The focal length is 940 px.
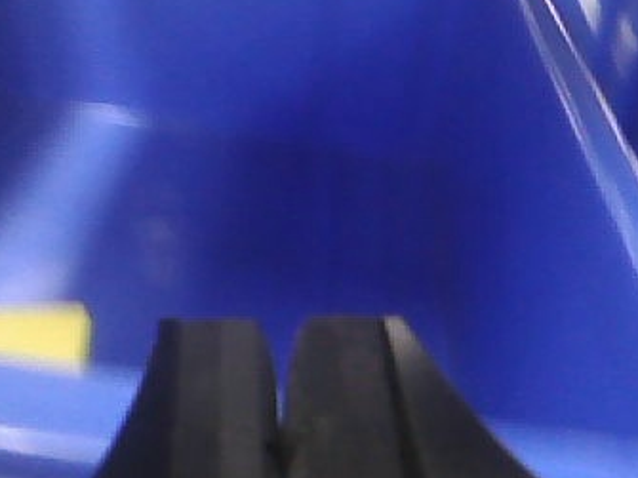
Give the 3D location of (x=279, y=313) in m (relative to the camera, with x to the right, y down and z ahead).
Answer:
(-0.021, 0.039, 0.502)

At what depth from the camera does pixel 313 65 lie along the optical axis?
62.9 centimetres

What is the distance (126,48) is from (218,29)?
0.214 ft

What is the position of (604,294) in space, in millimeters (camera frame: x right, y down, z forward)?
(90, 17, 306)

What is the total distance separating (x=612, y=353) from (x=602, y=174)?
0.068m

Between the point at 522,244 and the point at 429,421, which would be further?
the point at 522,244

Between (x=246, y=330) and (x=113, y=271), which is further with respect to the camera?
(x=113, y=271)

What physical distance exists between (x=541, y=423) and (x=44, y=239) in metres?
0.292

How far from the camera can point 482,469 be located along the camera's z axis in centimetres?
8.7

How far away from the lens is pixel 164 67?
2.081 ft

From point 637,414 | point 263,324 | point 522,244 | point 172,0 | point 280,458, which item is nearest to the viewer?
point 280,458

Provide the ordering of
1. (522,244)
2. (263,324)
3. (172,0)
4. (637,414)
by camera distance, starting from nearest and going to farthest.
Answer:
1. (637,414)
2. (522,244)
3. (263,324)
4. (172,0)

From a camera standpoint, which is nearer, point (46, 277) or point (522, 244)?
point (522, 244)

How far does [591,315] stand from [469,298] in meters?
0.175

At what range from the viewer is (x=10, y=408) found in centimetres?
19.1

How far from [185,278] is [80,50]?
0.211 m

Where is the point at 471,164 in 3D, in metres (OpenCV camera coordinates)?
(0.085, -0.042, 0.529)

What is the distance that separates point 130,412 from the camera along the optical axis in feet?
0.323

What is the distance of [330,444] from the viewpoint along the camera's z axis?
0.093 meters

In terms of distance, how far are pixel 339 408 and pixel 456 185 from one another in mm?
472

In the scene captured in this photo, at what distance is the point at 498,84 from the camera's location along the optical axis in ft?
1.633

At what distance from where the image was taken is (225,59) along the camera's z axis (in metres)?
0.630

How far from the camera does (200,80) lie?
638 millimetres
